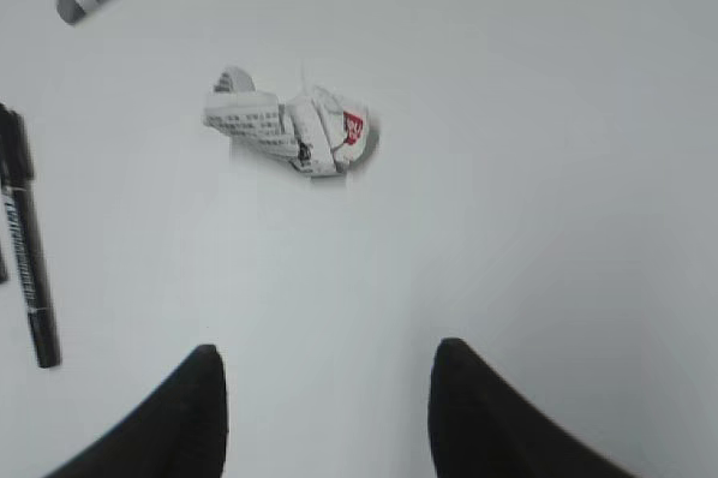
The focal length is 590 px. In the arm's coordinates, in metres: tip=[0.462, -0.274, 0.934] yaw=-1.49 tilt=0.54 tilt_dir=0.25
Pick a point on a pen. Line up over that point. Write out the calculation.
Pen: at (10, 143)
Spot straight below the gripper: (357, 355)
Gap right in the picture ≈ -0.170 m
Gap up in the picture ≈ 0.104 m
Picture right, in the arm's axes = (cos(yaw), sin(yaw)) = (cos(-1.49), sin(-1.49)) = (0.081, -0.997)
Picture up, in the arm's axes = (-sin(yaw), cos(yaw)) = (0.997, 0.081)
Move = gap right × picture right + gap up × picture up = -0.170 × (0.081, -0.997) + 0.104 × (0.997, 0.081) = (0.090, 0.178) m
Goal = tip + move = (0.462, -0.274) + (0.090, 0.178) = (0.552, -0.096) m
Distance to move = √(0.090² + 0.178²) = 0.199 m
Lined up before moving (within 0.02 m)? 0.199 ≥ 0.02, so no
